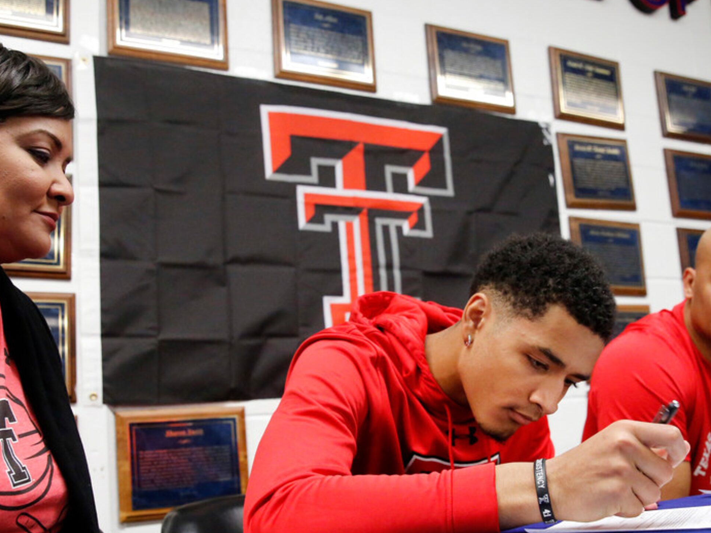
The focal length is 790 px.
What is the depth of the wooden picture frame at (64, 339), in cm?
209.6
